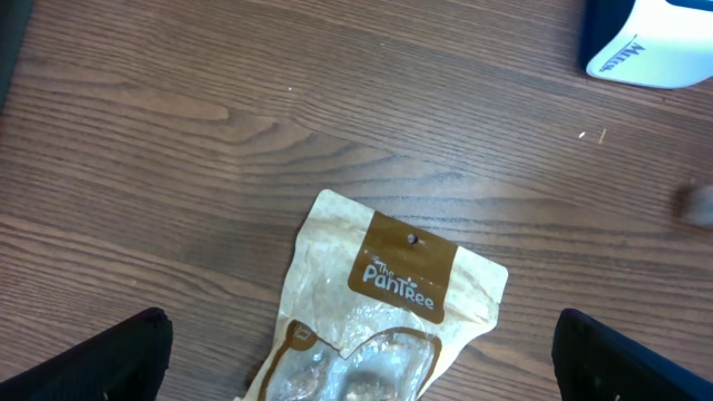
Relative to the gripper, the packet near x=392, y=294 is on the right.
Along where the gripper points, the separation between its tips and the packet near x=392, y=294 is 5.5in.
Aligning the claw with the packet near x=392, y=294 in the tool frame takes 1.0in to the right and 4.2in down.
